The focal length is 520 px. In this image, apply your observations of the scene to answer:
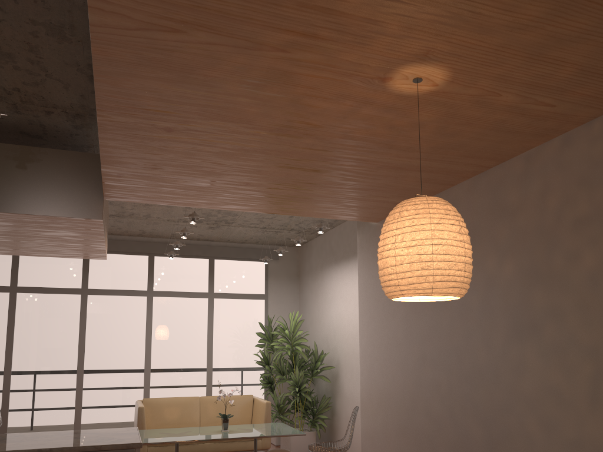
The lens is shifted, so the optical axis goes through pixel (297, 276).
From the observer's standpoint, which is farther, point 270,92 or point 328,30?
point 270,92

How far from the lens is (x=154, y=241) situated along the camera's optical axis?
8840 millimetres

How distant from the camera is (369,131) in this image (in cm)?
302

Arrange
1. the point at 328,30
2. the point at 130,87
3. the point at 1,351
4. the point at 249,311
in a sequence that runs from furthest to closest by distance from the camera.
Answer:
the point at 249,311, the point at 1,351, the point at 130,87, the point at 328,30

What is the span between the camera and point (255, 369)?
9.12 m

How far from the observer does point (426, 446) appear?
4.26 metres

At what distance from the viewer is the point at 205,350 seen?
8881mm

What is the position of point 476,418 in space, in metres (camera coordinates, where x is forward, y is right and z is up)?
(3.68, 1.27, -1.00)

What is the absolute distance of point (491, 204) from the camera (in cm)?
362

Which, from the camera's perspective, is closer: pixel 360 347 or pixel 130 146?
pixel 130 146

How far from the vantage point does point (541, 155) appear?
321 centimetres

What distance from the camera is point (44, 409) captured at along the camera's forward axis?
26.1 feet

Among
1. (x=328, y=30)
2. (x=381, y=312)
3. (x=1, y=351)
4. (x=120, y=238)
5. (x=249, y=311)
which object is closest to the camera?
(x=328, y=30)

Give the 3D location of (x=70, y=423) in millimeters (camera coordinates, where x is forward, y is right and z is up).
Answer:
(8057, -3526, -2280)

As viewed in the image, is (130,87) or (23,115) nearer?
(130,87)

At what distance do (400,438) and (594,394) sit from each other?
7.04 feet

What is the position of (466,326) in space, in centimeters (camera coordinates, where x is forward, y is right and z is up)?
(384, 124, -37)

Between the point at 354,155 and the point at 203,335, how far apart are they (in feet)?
20.1

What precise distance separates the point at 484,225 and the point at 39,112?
11.5 ft

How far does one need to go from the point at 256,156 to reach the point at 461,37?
1622 millimetres

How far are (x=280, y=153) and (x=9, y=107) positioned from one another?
2.29 meters

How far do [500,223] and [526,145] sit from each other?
55cm

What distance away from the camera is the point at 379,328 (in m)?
5.10
